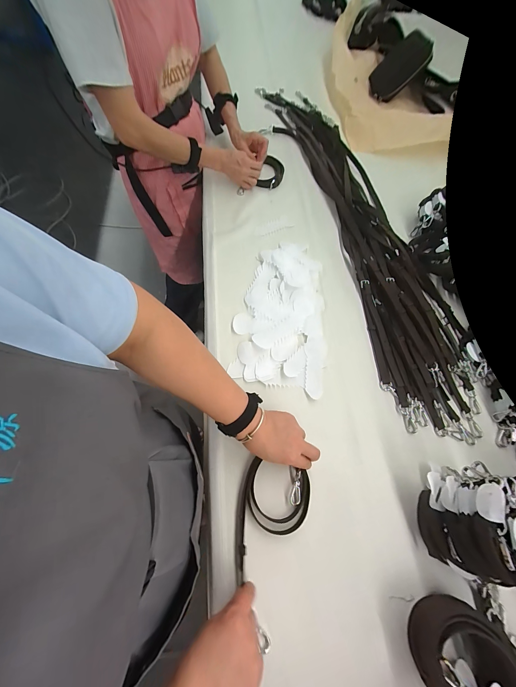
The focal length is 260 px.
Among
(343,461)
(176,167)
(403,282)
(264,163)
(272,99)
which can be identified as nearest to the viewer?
(343,461)

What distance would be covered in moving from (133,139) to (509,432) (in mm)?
980

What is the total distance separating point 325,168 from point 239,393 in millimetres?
749

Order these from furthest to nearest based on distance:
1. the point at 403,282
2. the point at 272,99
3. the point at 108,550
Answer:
1. the point at 272,99
2. the point at 403,282
3. the point at 108,550

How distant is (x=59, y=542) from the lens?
0.455 ft

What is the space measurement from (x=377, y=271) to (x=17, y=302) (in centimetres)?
65.0

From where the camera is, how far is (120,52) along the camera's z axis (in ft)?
1.63

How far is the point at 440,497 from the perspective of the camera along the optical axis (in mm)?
410

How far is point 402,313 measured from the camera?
582mm

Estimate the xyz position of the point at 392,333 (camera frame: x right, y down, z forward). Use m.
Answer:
(0.293, -0.023, 0.573)

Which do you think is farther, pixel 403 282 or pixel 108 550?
pixel 403 282

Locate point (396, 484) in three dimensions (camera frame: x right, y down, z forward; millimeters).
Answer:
(250, 256, 475)

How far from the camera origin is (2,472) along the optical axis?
0.12 m

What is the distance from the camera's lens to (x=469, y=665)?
0.36 meters

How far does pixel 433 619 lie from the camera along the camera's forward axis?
358 millimetres

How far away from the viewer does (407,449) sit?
1.609 feet

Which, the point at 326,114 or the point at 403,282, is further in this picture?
the point at 326,114

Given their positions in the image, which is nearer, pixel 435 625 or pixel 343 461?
pixel 435 625

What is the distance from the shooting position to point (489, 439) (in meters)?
0.51

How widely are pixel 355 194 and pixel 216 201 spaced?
37.7 centimetres

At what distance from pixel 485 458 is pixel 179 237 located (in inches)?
37.55

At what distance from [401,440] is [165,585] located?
0.43m

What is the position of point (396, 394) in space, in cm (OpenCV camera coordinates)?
(27.6, 10.2, 52.3)
